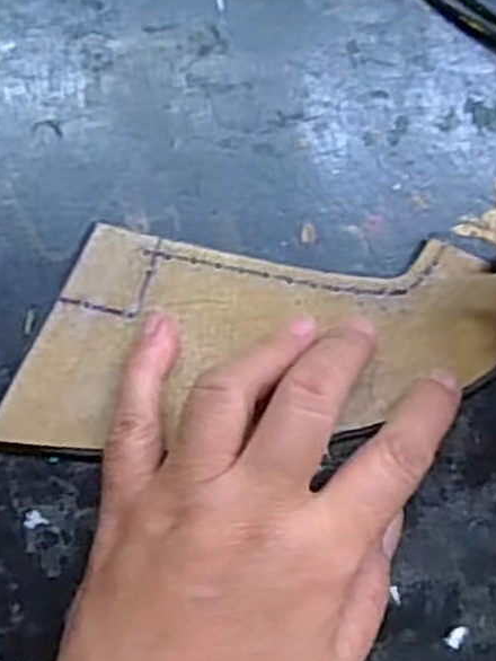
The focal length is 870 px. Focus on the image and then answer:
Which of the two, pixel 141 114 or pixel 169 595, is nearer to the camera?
pixel 169 595

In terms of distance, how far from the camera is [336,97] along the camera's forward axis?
302mm

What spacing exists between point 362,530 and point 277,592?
32 mm

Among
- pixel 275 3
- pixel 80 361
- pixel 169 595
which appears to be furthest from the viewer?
pixel 275 3

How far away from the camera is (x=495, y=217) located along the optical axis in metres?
0.308

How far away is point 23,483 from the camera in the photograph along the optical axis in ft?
0.897

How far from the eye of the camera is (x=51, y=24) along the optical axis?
11.39 inches

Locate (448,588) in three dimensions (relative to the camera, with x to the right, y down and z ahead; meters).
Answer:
(0.068, 0.087, 0.291)

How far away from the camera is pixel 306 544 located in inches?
9.43

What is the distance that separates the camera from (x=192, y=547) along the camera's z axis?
0.237 m

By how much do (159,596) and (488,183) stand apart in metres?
0.182

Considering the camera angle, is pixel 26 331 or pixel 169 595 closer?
pixel 169 595

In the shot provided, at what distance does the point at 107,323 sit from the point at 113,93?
0.078 meters

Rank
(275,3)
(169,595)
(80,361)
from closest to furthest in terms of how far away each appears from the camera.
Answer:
(169,595)
(80,361)
(275,3)

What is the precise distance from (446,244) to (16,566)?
0.178 m

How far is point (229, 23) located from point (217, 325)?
0.105 meters

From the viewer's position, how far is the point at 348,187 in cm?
30.1

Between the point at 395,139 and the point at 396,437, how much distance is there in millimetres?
110

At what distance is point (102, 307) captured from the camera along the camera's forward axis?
27.8 cm

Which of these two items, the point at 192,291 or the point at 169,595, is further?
the point at 192,291

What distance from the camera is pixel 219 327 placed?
0.284m

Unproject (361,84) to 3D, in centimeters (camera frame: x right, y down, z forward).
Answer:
(4.0, -8.6, 30.4)

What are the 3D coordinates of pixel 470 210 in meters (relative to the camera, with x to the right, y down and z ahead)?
(0.079, -0.043, 0.307)
